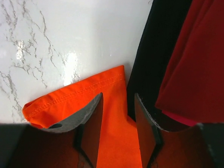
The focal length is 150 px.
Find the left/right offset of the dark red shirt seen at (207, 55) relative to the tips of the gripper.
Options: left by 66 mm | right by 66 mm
right by 66 mm
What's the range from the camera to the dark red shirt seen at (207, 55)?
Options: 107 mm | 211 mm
107 mm
